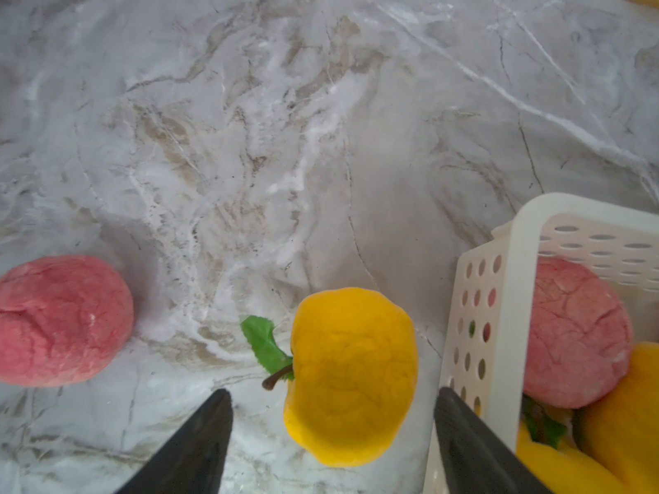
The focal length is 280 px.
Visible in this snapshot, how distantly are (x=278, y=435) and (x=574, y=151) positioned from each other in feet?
0.867

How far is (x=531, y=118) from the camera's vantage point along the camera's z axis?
196 millimetres

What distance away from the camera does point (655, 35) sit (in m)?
0.206

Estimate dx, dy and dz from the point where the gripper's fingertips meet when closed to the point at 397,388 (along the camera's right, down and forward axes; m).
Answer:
(0.026, 0.005, 0.020)

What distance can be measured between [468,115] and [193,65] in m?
0.203

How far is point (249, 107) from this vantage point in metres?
0.199

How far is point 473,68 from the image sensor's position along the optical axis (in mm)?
203

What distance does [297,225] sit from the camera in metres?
0.186

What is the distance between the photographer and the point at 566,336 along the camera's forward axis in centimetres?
12.0

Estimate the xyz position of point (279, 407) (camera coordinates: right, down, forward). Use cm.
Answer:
(-3.0, 9.0, 16.8)

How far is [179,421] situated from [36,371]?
75mm

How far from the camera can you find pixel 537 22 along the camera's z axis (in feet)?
0.683

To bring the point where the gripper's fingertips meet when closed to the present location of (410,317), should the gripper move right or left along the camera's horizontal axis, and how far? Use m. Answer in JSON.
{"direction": "right", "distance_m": 0.049}

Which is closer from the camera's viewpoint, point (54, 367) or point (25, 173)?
point (54, 367)

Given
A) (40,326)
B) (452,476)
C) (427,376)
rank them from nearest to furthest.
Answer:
1. (452,476)
2. (40,326)
3. (427,376)

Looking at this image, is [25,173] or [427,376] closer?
[427,376]

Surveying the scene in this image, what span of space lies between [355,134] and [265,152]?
0.064 meters

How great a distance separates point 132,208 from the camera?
0.620ft

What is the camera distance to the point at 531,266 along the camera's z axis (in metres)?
0.099

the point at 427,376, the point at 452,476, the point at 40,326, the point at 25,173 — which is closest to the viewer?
the point at 452,476

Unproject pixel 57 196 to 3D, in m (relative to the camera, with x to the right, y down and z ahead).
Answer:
(-0.185, -0.032, 0.191)

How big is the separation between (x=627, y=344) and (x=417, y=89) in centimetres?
18.0

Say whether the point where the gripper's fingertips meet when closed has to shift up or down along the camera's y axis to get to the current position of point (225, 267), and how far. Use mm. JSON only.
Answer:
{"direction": "up", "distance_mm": 38}

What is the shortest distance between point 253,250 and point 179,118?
10.6 cm

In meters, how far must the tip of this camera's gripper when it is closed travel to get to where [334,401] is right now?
0.019

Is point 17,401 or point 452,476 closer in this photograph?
point 452,476

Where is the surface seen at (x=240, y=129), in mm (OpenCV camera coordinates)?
(-63, -78, 197)
